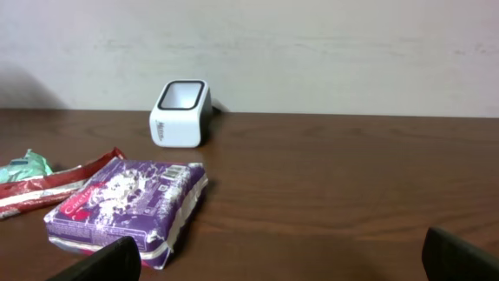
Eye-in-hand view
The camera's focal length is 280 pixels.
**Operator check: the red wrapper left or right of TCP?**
left

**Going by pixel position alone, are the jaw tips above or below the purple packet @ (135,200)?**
below

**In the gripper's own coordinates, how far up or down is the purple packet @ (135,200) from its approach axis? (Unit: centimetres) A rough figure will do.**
down by 9

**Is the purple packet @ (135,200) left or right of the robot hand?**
left

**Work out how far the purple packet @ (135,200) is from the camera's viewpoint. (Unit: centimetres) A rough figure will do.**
28

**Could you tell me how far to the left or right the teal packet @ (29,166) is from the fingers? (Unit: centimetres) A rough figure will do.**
left by 33

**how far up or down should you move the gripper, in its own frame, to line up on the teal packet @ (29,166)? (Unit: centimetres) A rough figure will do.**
down by 10

